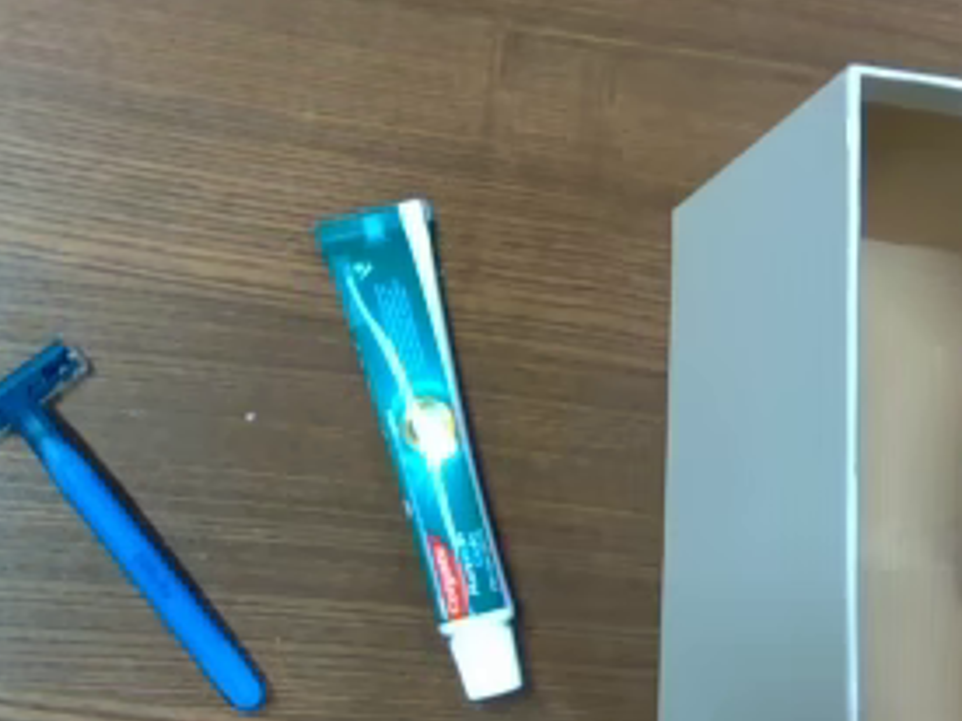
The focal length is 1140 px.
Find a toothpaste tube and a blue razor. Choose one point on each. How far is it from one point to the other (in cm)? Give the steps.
Toothpaste tube: at (379, 257), depth ≈ 33.3 cm
Blue razor: at (5, 411), depth ≈ 30.7 cm
Offset in the image plane ≈ 11.0 cm
Depth offset = 33.3 − 30.7 = 2.6 cm
Straight-line distance = √(offset in the image plane² + depth offset²) = √(11.0² + 2.6²) = 11.3 cm
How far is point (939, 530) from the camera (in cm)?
35.8
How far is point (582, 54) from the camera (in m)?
0.36
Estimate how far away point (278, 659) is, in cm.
32.0
